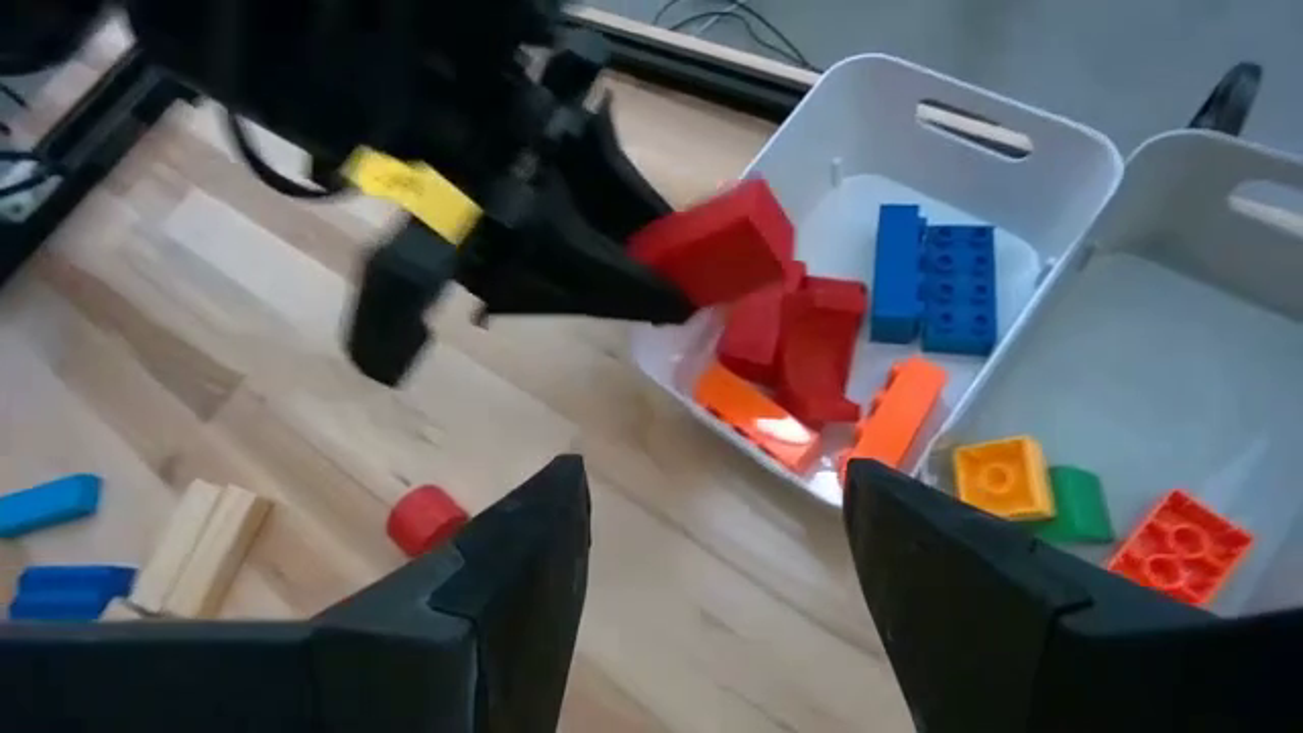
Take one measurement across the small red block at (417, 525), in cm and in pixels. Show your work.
Physical span ≈ 3.7 cm
Endpoints: (398, 545), (448, 494)
Span in the image = √((448 - 398)² + (545 - 494)²) = 71 px
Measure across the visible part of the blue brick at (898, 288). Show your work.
Physical span ≈ 6.8 cm
Endpoints: (894, 340), (905, 206)
Span in the image = √((905 - 894)² + (340 - 206)²) = 134 px
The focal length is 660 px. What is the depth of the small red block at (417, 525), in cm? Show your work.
Distance from the camera = focal length · physical span / span in the image = 660 · 3.7 / 71 = 34.4 cm
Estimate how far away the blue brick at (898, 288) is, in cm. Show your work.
Distance from the camera = focal length · physical span / span in the image = 660 · 6.8 / 134 = 33.5 cm
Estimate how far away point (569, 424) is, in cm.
37.3
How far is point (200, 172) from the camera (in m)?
0.54
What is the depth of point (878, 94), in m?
0.33
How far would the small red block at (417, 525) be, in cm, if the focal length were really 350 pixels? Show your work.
Distance from the camera = focal length · physical span / span in the image = 350 · 3.7 / 71 = 18.2 cm
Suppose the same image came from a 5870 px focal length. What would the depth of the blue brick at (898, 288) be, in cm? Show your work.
Distance from the camera = focal length · physical span / span in the image = 5870 · 6.8 / 134 = 297.9 cm
